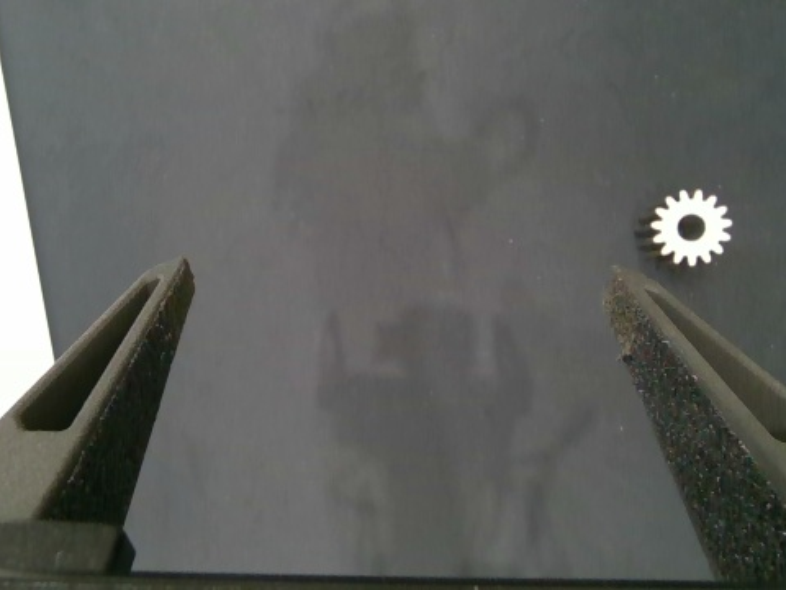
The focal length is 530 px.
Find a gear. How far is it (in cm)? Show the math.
Position in the image: (690, 223)
Edge pixels: (652, 228), (726, 228)
Size in pixels = 726 - 652 = 74 px
Actual size ~ 4.0 cm
Distance = focal length * actual size / size in pixels = 530 * 4.0 / 74 = 28.6 cm
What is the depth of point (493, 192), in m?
0.335
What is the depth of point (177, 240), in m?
0.361
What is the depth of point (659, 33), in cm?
32.3
